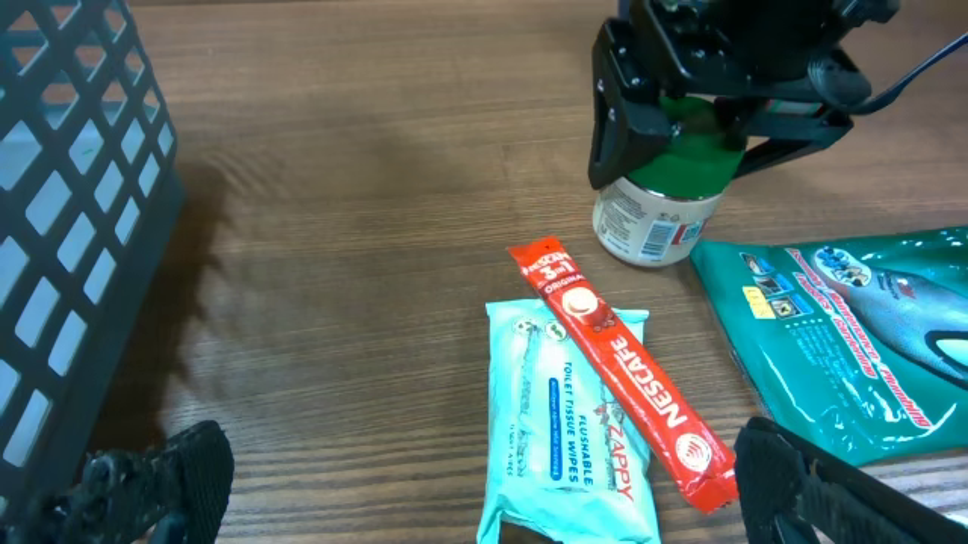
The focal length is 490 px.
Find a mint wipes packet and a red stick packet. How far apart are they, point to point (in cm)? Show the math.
Mint wipes packet: at (569, 490), depth ≈ 18.8 cm
Red stick packet: at (693, 454), depth ≈ 19.9 cm
Difference in the image plane ≈ 5.3 cm
Depth difference = 19.9 − 18.8 = 1.1 cm
Straight-line distance = √(difference in the image plane² + depth difference²) = √(5.3² + 1.1²) = 5.4 cm
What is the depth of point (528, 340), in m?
0.239
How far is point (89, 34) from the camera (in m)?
0.222
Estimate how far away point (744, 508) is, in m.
0.089
